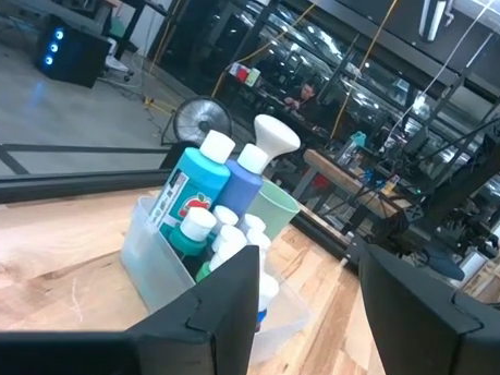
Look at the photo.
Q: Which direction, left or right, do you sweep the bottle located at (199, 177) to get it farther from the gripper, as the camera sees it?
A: left
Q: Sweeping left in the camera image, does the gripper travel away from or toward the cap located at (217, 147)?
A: toward
